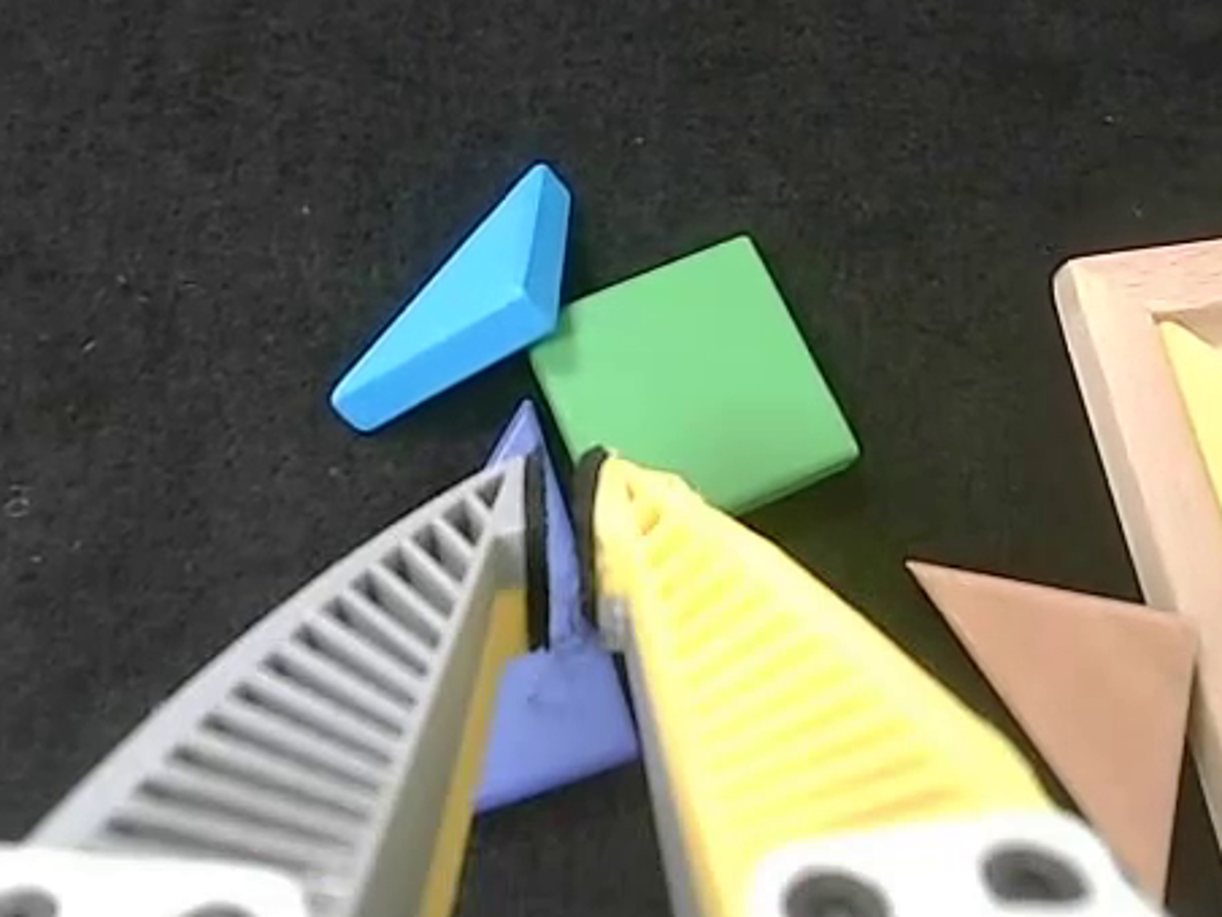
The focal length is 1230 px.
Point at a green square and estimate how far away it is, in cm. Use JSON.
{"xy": [698, 377], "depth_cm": 16.7}
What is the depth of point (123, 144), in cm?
19.4
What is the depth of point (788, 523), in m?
0.169
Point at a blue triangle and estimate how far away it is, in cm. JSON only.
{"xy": [458, 309], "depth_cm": 16.5}
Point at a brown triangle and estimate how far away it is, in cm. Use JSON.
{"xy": [1080, 669], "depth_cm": 15.6}
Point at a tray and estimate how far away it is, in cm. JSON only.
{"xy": [1142, 434], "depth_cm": 16.9}
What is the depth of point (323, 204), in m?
0.189
